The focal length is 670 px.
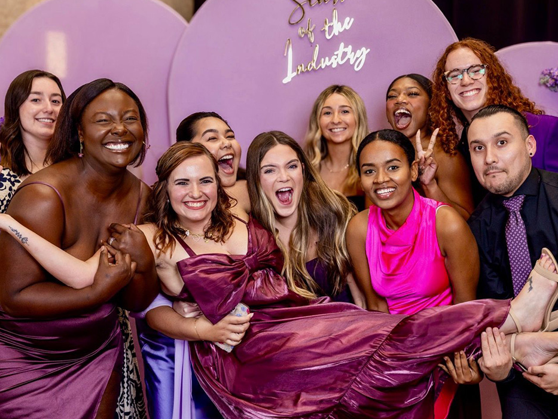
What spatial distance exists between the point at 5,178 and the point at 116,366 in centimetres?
107

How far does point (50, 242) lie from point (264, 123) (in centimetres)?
177

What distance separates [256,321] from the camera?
111 inches

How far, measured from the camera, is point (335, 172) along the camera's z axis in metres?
3.79

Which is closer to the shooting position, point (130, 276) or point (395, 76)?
point (130, 276)

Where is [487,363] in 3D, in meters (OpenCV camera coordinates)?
(0.79, 0.58, 2.51)

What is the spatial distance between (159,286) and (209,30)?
5.75ft

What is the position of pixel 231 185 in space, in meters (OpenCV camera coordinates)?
(-0.24, -0.12, 3.46)

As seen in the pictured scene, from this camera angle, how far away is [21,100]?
340 centimetres

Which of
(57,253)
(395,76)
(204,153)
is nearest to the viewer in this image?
(57,253)

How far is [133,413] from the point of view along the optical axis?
9.67 ft

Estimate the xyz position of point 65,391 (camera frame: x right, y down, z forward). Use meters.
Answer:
(-0.85, 0.72, 2.68)

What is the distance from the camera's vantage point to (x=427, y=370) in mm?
2538

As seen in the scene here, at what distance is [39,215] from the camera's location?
2.52 meters

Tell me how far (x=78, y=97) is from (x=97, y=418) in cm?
130

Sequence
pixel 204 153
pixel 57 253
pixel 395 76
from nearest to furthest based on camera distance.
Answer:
pixel 57 253
pixel 204 153
pixel 395 76

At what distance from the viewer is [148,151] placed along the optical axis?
4.04 meters

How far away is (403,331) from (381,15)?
197 centimetres

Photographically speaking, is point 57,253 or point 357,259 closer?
point 57,253

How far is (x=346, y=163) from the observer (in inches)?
148

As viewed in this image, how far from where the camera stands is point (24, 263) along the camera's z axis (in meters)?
2.54

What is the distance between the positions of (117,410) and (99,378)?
0.69ft

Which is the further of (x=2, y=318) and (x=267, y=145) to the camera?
(x=267, y=145)
